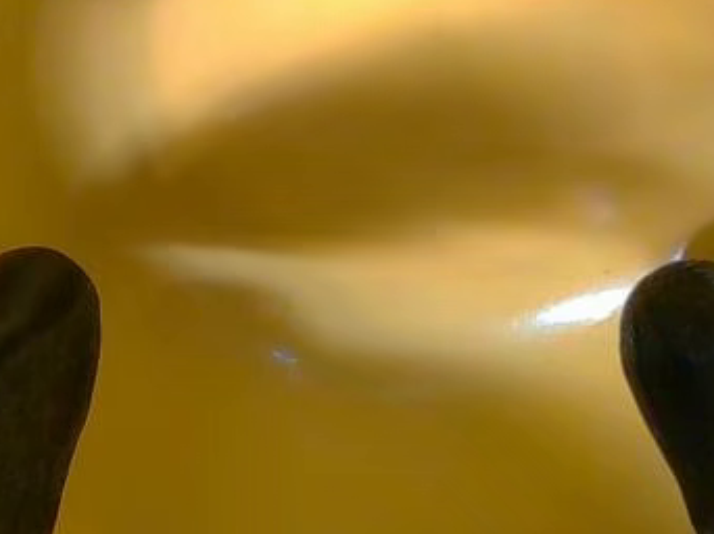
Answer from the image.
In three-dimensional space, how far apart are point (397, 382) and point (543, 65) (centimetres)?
5.4 centimetres
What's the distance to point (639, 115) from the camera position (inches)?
4.0 inches
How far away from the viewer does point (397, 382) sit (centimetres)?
13.0 centimetres
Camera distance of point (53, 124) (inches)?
4.0 inches
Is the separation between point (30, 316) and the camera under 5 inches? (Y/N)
Y
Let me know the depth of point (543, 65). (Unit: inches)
3.9 inches
